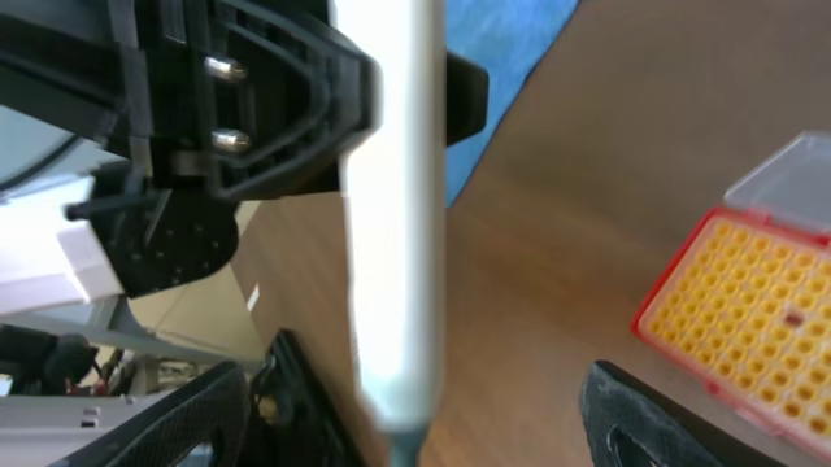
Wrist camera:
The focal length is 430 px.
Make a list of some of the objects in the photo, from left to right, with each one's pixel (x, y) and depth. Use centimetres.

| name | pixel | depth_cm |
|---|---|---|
| blue cloth | [507, 38] | 49.8 |
| yellow pegboard with red frame | [744, 306] | 20.8 |

